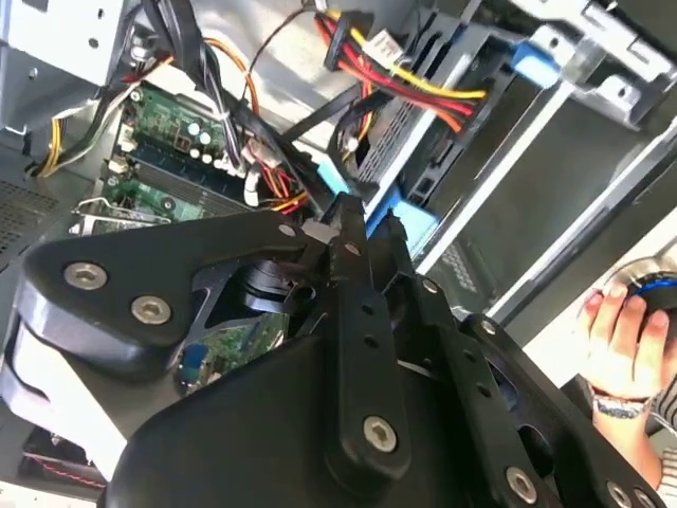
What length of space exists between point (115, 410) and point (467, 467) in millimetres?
57

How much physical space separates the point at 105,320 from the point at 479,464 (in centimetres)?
6.3

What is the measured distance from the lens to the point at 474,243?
28.5cm

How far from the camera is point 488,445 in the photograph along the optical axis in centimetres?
6.9

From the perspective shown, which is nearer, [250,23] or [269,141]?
[269,141]

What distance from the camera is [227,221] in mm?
102

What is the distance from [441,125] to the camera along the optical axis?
0.581ft

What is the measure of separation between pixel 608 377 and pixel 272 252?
45.4cm

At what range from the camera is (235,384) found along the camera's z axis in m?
0.07

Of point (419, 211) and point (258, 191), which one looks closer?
point (419, 211)

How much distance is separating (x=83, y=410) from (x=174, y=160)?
0.863 ft

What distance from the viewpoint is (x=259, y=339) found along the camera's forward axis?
1.212 ft

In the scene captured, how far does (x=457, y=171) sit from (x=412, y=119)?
0.03m

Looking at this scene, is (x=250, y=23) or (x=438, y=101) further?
(x=250, y=23)

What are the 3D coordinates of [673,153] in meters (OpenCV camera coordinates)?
(0.130, -0.038, 0.160)

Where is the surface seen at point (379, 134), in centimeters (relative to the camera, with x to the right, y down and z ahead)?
(2.3, -6.4, 23.0)

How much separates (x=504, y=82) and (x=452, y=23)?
0.06 metres

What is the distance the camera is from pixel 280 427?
65mm

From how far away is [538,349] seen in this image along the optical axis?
47.0 centimetres

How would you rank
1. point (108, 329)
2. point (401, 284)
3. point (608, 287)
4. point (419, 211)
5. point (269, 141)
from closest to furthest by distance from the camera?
1. point (108, 329)
2. point (401, 284)
3. point (419, 211)
4. point (269, 141)
5. point (608, 287)

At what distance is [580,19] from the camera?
0.444ft

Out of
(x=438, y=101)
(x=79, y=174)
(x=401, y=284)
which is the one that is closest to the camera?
(x=401, y=284)

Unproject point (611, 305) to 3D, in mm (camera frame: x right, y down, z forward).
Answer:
(264, 51, 399)
